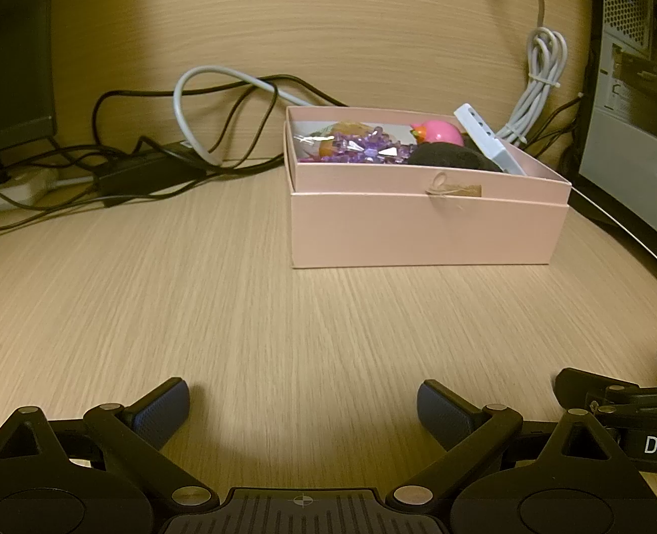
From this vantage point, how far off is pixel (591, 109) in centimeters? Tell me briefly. Pixel (591, 109) has a depth from the camera of 32.7 centimetres.
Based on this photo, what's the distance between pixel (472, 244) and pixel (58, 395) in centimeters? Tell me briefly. The vector from pixel (472, 244) to pixel (58, 395) has a length of 26.2 centimetres.
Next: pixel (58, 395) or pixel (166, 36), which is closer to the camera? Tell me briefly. Of pixel (58, 395) and pixel (166, 36), the camera is closer to pixel (58, 395).
